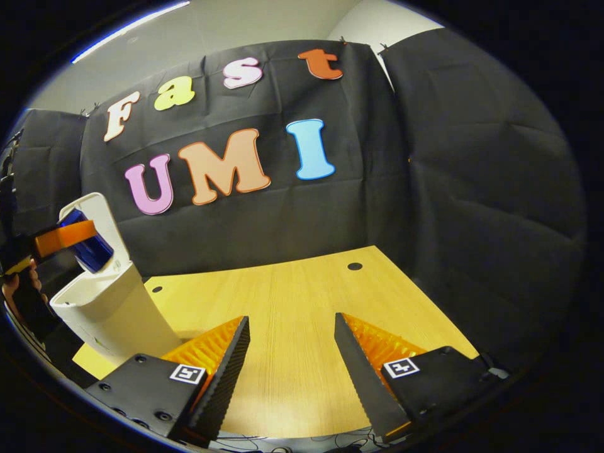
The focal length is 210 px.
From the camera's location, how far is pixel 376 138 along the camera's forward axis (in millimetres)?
1004

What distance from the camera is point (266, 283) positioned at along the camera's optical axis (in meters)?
0.872

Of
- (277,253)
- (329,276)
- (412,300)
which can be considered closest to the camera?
(412,300)

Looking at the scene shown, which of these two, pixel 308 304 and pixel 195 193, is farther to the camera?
pixel 195 193

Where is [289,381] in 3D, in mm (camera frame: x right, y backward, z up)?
(-18, -361, -413)

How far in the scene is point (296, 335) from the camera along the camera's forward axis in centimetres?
53.8

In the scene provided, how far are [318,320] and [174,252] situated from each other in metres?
0.918

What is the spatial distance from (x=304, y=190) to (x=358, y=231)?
396 millimetres

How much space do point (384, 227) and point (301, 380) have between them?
1.012 metres

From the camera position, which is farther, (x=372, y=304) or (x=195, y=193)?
(x=195, y=193)

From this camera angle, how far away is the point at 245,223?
1.047 meters

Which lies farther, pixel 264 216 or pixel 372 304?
pixel 264 216

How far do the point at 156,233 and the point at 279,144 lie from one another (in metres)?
0.882

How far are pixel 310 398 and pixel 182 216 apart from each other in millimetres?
1084

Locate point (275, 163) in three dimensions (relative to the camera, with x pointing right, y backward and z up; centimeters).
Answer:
(-12.2, -99.0, 36.0)

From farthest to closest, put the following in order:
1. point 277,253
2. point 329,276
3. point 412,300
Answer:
1. point 277,253
2. point 329,276
3. point 412,300

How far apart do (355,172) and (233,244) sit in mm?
782

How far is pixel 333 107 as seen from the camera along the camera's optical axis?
955 millimetres

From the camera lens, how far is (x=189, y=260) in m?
1.055

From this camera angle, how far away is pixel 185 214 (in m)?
0.991

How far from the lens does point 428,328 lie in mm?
459

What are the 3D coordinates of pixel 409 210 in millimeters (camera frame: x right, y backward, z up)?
(659, -1159, 126)

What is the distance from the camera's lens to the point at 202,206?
3.262 feet
